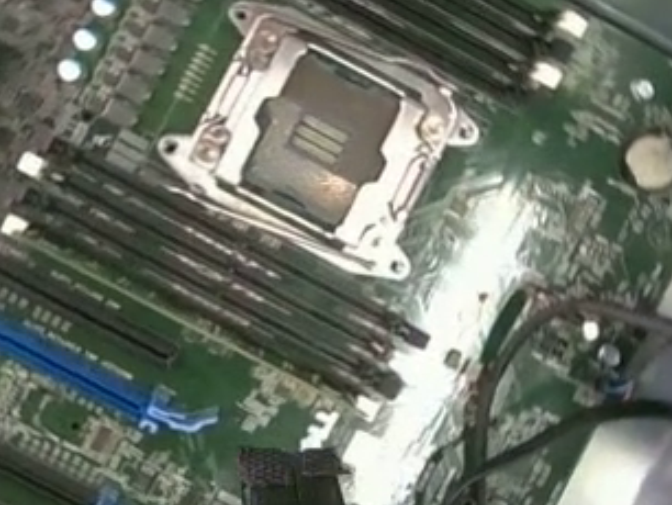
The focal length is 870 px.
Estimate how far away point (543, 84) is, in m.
0.307
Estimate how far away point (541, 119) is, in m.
0.325
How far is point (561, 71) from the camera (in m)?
0.318
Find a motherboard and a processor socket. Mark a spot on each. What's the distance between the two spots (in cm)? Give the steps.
Motherboard: pixel (229, 143), depth ~ 31.4 cm
Processor socket: pixel (321, 137), depth ~ 31.9 cm
Offset in the image plane ~ 3.4 cm
Depth offset = 31.9 - 31.4 = 0.5 cm
Distance = sqrt(offset in the image plane**2 + depth offset**2) = sqrt(3.4**2 + 0.5**2) = 3.4 cm
